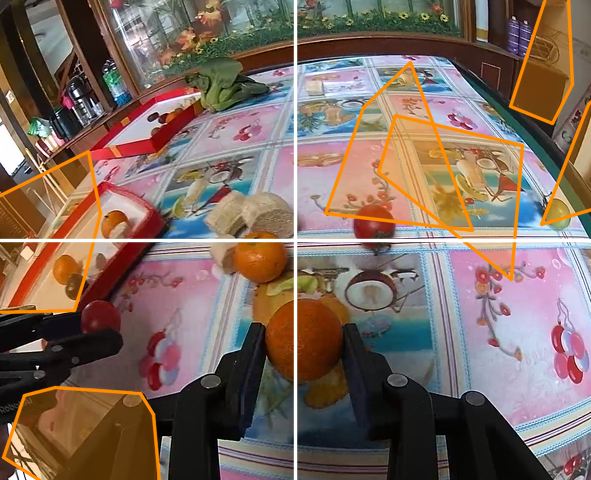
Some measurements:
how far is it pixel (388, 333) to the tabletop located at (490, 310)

7.1 cm.

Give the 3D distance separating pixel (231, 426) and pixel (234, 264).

13.4 cm.

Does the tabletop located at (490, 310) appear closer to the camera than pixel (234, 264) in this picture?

Yep.

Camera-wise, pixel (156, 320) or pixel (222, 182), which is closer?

Pixel (156, 320).

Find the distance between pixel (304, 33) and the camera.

99.7 cm.

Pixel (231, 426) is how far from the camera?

6.0 cm.

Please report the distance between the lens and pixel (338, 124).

30.8 cm.

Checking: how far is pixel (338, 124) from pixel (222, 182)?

15.7 cm.

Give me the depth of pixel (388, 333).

14.3 cm.

